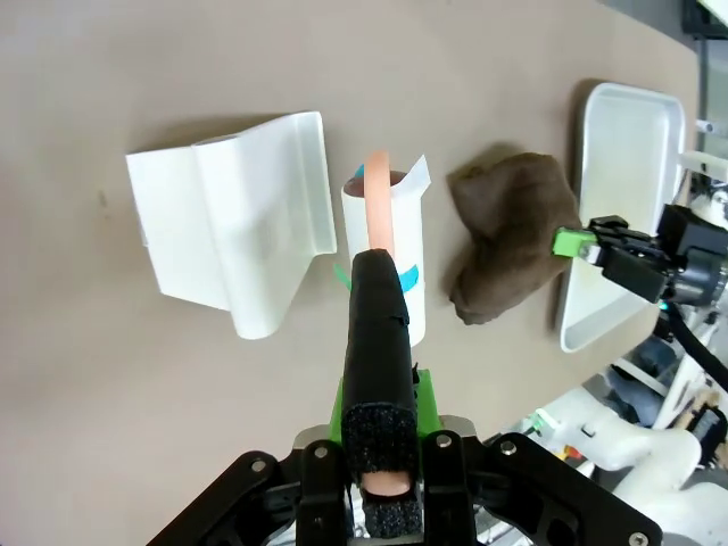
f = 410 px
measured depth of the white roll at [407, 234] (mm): 221
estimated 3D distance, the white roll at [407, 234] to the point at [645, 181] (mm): 533
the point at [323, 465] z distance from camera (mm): 98
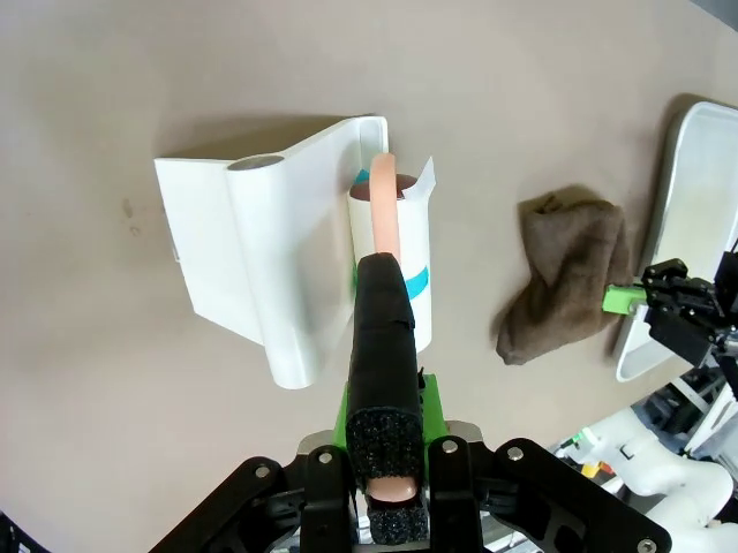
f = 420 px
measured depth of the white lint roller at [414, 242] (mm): 216
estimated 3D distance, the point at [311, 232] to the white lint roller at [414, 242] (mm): 61
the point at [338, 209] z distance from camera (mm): 202
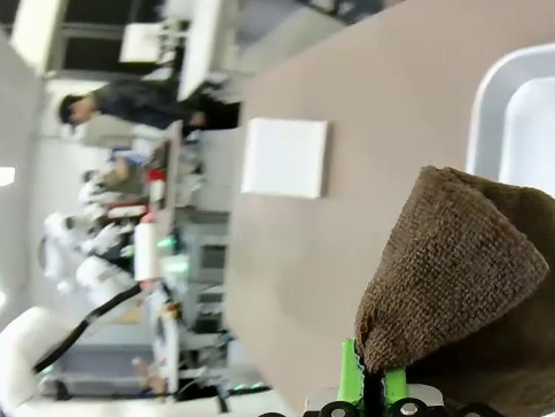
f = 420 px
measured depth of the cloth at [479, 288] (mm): 115
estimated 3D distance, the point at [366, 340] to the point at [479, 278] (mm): 40
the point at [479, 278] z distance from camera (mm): 116
